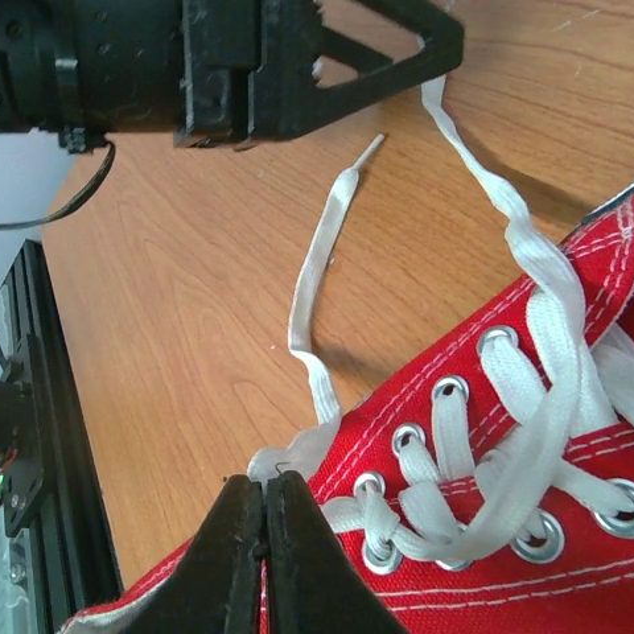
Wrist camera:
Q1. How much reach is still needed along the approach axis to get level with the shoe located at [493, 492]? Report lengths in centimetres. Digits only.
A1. 0.9

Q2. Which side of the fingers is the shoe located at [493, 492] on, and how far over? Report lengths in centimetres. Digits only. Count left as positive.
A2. -4.7

